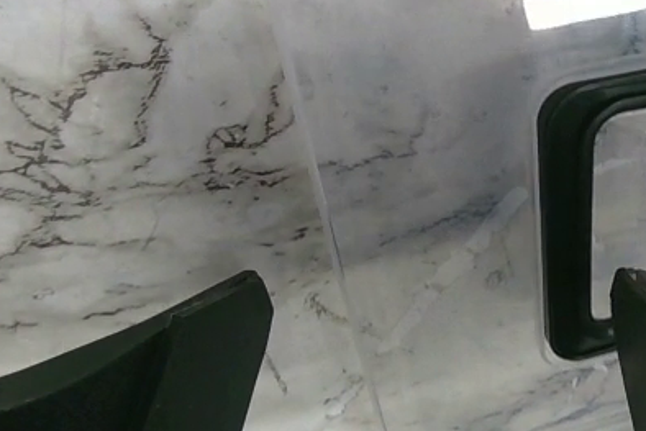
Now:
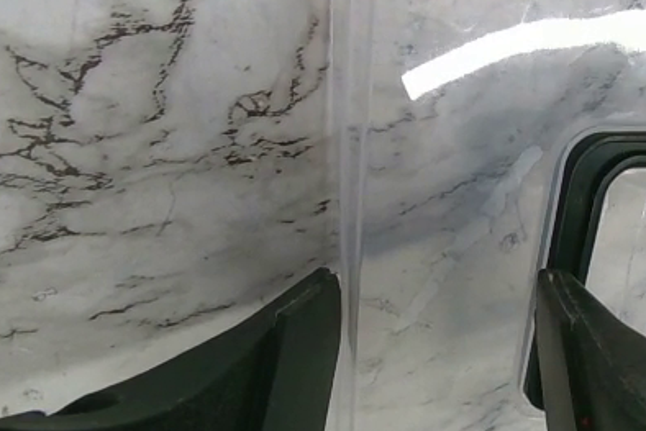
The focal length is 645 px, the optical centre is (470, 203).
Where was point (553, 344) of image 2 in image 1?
on the gripper
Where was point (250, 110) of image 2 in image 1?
[226, 142]
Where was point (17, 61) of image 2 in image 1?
[12, 91]
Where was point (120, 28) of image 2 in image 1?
[102, 65]
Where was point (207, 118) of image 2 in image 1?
[186, 147]
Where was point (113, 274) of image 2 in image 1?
[104, 281]
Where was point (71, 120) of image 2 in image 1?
[61, 144]
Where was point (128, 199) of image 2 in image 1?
[115, 215]
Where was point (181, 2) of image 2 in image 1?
[158, 42]
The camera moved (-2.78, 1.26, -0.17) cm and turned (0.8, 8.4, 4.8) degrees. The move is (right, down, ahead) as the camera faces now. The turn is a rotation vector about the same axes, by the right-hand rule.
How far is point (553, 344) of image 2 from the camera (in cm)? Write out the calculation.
In image 1: it moves with the camera, so can't triangulate
Depth ≈ 11.8 cm
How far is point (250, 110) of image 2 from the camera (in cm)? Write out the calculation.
In image 1: (226, 142)
Lens distortion: small
Corrected for the turn = (226, 142) rotated by (-0.8, -8.4, -4.8) degrees = (107, 173)
Shift in x = 107 - 250 = -143 px
Pixels from centre = 107 - 470 = -363 px
Depth = (focal length · move right - pixels from centre · move ahead) / shift = (645 · (-2.78) - (-363) · (-0.17)) / (-143) = (-1793.1 - 61.71) / (-143) = -1854.81 / (-143) = 13.0 cm
